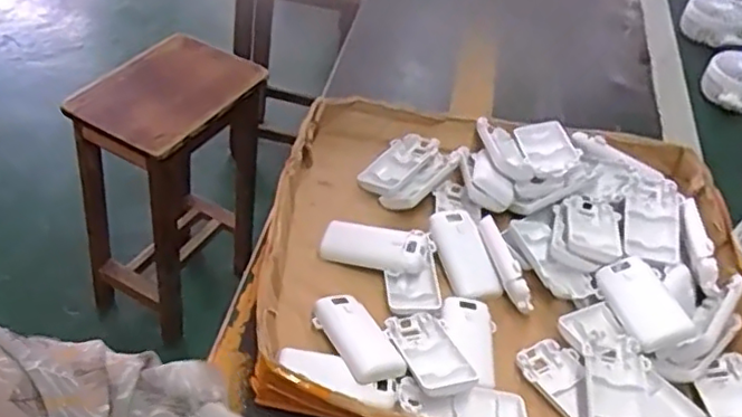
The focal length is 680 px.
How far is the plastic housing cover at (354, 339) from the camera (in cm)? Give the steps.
Edge pixels: (330, 296), (388, 379)
Real span ≈ 8.2 cm
Span in pixels = √((388 - 330)² + (379 - 296)²) = 101 px
Depth = focal length · real span / span in pixels = 680 · 8.2 / 101 = 55.2 cm
